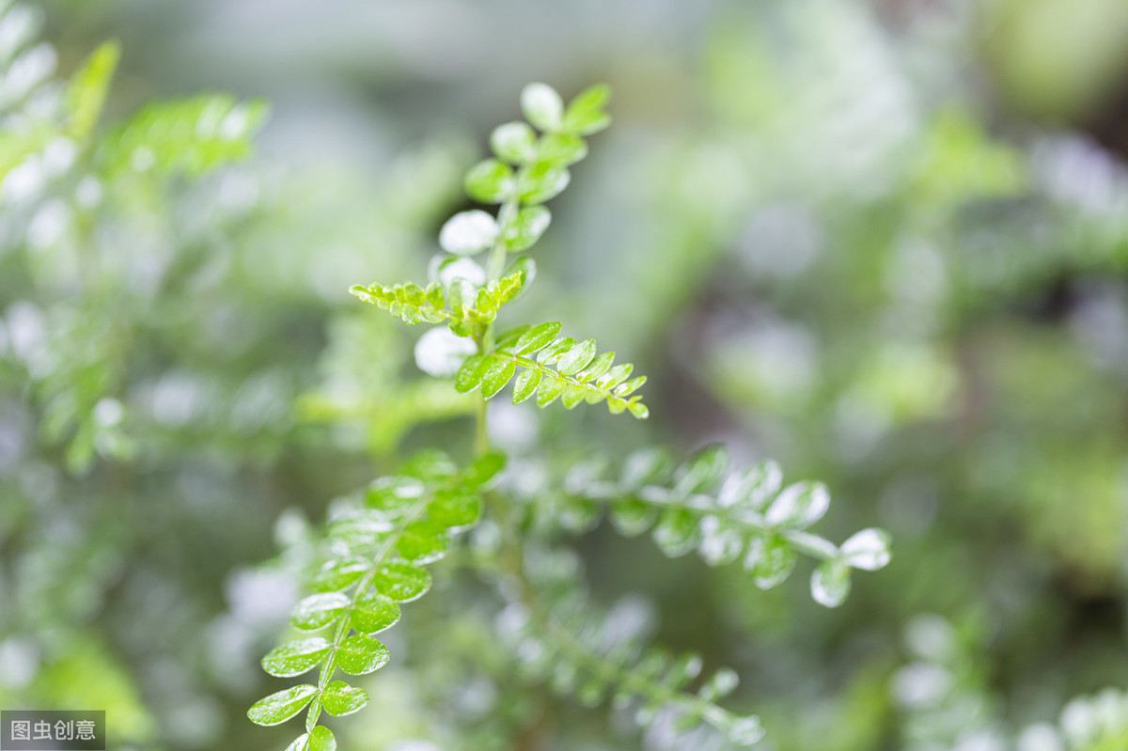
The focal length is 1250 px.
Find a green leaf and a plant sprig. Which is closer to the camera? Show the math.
Green leaf: at (186, 135), depth ≈ 16.7 cm
Plant sprig: at (457, 494), depth ≈ 13.7 cm
Comparison: 13.7 < 16.7
Closer: plant sprig
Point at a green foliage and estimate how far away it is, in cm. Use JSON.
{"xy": [716, 517], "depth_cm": 14.8}
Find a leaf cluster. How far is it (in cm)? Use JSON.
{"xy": [552, 372], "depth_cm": 12.5}
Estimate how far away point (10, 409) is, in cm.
21.8
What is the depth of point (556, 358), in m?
0.125
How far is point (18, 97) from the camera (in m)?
0.178
